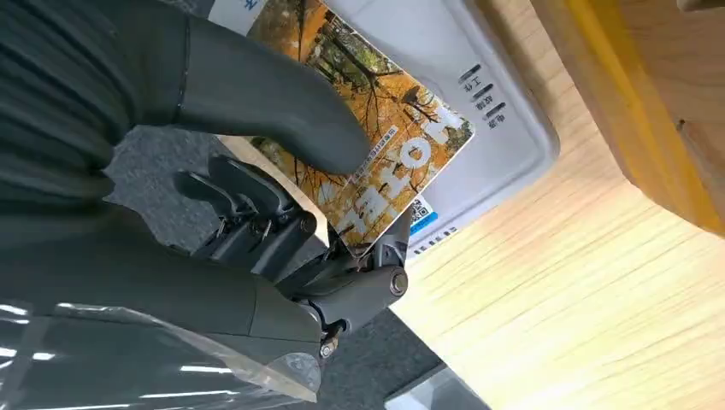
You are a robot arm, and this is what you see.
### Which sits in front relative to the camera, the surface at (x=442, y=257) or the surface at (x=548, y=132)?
surface at (x=548, y=132)

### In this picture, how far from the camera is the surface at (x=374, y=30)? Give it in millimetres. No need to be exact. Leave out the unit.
123

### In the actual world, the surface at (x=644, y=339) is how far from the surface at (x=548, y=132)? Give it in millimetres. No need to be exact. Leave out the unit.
136

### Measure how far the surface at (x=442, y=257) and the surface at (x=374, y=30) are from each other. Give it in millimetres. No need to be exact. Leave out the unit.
105

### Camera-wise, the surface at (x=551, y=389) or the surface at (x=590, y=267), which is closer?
surface at (x=590, y=267)

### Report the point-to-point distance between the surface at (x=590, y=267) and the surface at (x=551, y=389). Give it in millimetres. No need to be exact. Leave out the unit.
80

